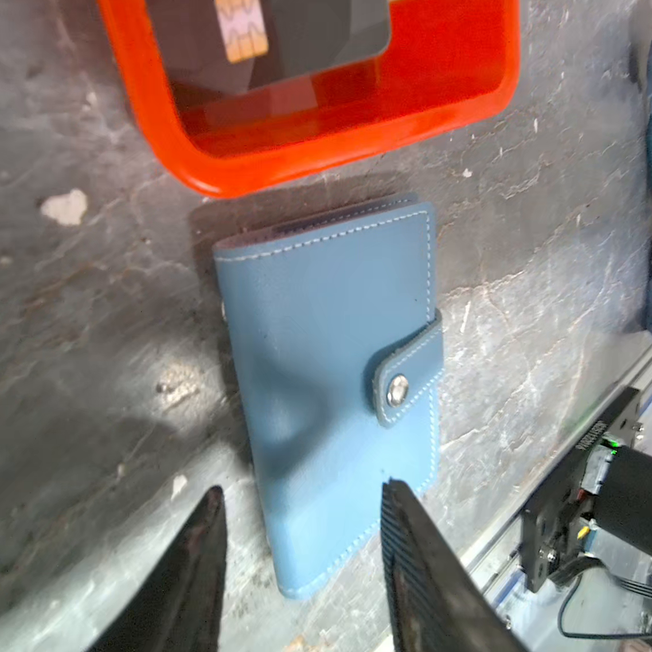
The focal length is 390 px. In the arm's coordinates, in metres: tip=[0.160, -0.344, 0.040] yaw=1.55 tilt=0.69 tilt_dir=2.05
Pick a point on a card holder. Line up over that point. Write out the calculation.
Card holder: pixel (330, 371)
Where the gripper would land: (272, 483)
Offset right in the picture ≈ 0.016 m
Offset up in the picture ≈ 0.027 m
Picture right, in the arm's axes = (cos(yaw), sin(yaw)) = (cos(1.55), sin(1.55)) = (0.021, 1.000)
Picture up, in the arm's axes = (-sin(yaw), cos(yaw)) = (-1.000, 0.021)
Move = offset right · picture right + offset up · picture up = 0.016 · (0.021, 1.000) + 0.027 · (-1.000, 0.021) = (-0.027, 0.017) m
Target = tip + move = (0.160, -0.344) + (-0.027, 0.017) = (0.133, -0.327) m
Distance to move = √((-0.027)² + 0.017²) = 0.032 m
Already lined up (within 0.02 m)? 0.032 ≥ 0.02, so no
